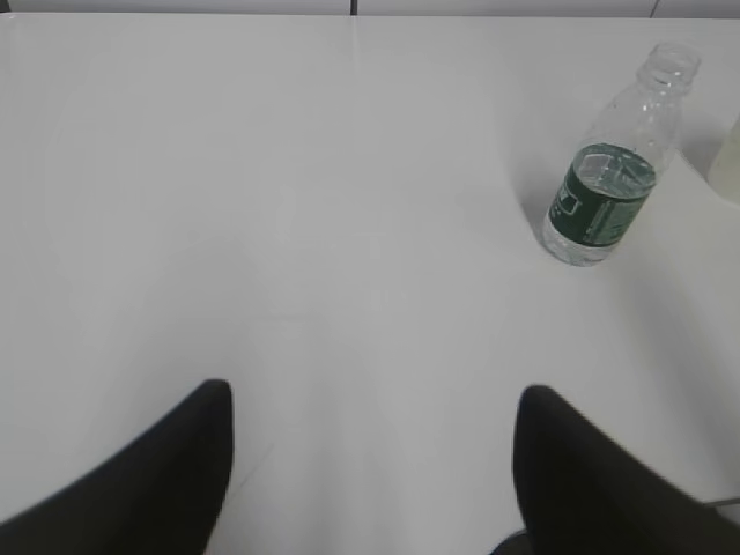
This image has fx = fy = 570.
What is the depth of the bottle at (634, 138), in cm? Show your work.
True size ≈ 16.6 cm
Opposite edges: (558, 258), (690, 51)
Apparent size = sqrt((690 - 558)^2 + (258 - 51)^2) = 246 px
Depth = focal length * true size / apparent size = 570 * 16.6 / 246 = 38.5 cm
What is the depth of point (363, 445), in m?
0.34
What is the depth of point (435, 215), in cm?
47.1
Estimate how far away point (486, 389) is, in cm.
37.0
